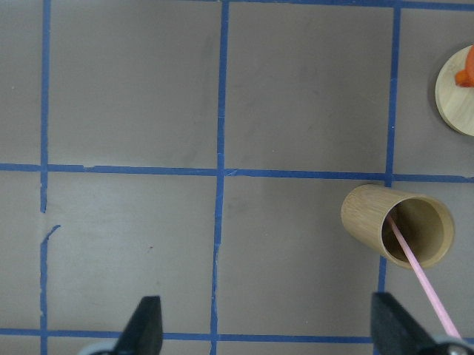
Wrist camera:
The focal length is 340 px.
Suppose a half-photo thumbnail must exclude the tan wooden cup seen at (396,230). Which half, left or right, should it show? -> left
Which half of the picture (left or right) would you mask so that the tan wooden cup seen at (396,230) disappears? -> right
